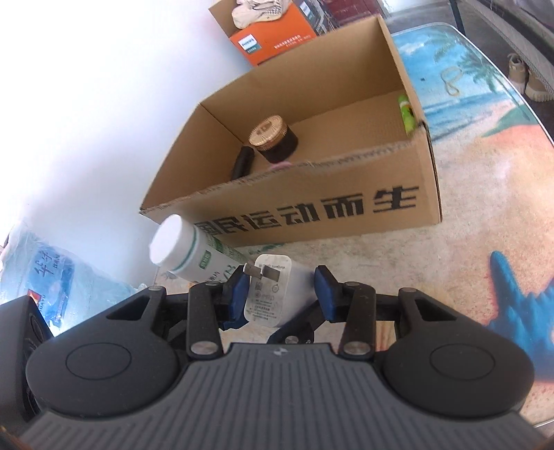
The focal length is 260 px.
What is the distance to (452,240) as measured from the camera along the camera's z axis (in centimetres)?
17.7

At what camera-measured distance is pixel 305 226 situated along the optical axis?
23.4 cm

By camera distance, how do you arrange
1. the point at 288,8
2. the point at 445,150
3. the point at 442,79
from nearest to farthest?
the point at 445,150, the point at 442,79, the point at 288,8

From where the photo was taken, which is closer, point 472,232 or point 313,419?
point 313,419

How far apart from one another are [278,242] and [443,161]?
0.635 feet

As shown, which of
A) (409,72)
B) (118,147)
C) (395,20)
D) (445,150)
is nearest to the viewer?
(445,150)

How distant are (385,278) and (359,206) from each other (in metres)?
0.067

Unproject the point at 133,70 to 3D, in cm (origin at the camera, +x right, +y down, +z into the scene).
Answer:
(-58.7, -56.8, 80.1)

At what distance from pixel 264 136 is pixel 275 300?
25.4cm

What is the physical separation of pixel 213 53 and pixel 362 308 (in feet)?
4.680

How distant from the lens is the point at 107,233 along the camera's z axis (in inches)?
28.10

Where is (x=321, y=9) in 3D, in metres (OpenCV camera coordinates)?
(0.222, -1.115, 1.086)

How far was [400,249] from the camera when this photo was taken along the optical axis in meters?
0.203

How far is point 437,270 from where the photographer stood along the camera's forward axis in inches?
6.86

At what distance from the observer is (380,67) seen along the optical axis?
277 millimetres

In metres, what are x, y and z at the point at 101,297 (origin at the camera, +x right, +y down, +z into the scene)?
(-0.409, 0.194, 0.465)

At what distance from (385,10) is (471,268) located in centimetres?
198.2

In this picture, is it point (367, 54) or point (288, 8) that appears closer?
point (367, 54)

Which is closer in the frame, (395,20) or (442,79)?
(442,79)

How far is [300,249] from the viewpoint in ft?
0.874

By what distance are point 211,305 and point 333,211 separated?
13.9 cm

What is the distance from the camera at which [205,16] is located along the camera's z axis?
1105 mm

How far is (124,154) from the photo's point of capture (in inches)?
30.92
